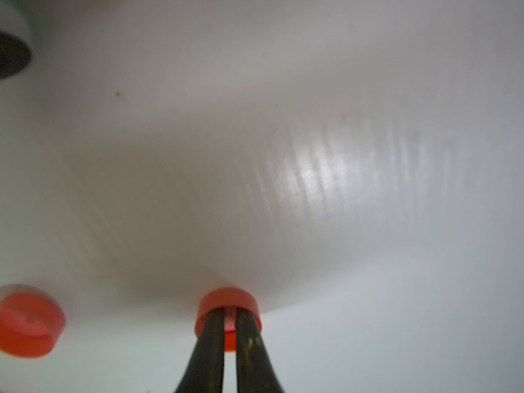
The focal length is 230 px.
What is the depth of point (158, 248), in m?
0.083
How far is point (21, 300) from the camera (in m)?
0.089
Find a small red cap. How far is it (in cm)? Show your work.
Pixel: (22, 327)
Opposite edges: (7, 353), (38, 295)
Apparent size = √((38 − 7)² + (353 − 295)²) = 66 px
Physical size ≈ 2.6 cm
Distance = focal length × physical size ÷ apparent size = 230 × 2.6 ÷ 66 = 9.1 cm
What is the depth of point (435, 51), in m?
0.059
